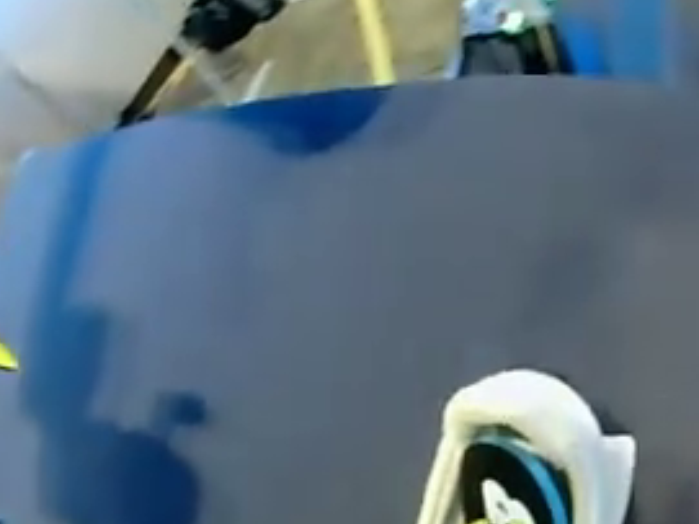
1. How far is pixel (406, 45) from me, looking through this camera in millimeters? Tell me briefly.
Somewhere near 1644 mm.
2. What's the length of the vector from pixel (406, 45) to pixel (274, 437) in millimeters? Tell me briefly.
roughly 1535 mm
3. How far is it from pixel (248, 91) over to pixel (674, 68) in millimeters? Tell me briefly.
That's roughly 1555 mm.
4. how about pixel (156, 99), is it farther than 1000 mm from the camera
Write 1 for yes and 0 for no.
1
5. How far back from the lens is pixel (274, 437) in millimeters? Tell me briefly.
Maybe 352 mm.
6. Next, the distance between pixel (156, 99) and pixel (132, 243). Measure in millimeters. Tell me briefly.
Close to 1957 mm.
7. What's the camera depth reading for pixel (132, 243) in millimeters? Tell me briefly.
I'd say 523 mm.
